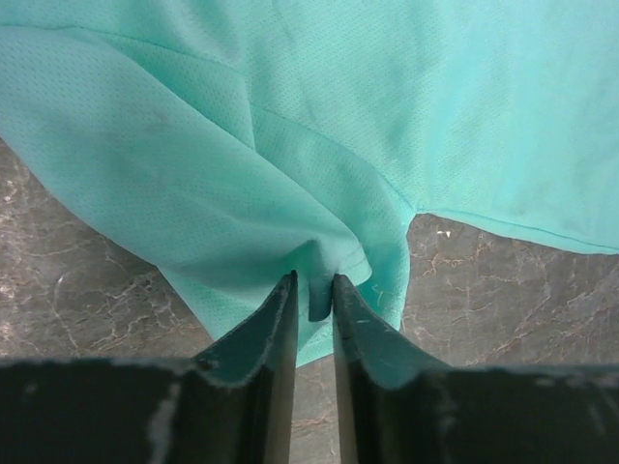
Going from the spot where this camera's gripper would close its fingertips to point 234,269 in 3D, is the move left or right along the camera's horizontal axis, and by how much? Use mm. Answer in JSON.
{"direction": "left", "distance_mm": 27}

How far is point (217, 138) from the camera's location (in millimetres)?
125

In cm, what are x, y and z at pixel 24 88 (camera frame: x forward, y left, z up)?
(9.9, 6.7, 3.4)

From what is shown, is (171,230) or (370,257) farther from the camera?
(370,257)

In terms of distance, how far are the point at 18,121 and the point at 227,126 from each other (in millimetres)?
56

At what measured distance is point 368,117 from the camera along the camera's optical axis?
171mm

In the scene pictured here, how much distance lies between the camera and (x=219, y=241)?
5.17 inches

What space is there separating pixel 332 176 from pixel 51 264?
0.103 m

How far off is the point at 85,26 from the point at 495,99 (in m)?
0.175

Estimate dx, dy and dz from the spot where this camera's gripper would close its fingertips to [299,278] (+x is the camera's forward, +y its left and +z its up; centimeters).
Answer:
(-0.3, 0.6, 0.3)

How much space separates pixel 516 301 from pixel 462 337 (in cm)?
4.6

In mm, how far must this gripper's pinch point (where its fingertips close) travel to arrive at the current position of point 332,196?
38

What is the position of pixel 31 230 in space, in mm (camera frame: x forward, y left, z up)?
(134, 88, 0)

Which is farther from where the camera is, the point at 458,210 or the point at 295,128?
the point at 458,210

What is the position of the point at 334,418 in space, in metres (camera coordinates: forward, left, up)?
(0.201, -0.012, -0.090)

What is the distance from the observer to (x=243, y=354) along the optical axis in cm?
8.1

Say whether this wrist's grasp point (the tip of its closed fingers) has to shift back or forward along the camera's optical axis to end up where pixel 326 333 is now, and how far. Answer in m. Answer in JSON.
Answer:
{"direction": "forward", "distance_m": 0.034}

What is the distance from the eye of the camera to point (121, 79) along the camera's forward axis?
109mm

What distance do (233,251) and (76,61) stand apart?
0.066m

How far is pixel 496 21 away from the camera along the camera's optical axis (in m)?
0.194

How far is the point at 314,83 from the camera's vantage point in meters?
0.162

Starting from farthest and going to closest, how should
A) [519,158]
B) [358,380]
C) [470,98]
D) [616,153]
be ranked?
[616,153]
[519,158]
[470,98]
[358,380]

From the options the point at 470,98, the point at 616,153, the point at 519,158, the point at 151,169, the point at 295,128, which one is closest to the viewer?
the point at 151,169

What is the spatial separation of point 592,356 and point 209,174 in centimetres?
31.4

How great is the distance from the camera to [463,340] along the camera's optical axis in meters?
0.234

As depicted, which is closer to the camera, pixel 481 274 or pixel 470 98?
pixel 470 98

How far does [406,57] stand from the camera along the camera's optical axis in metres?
0.175
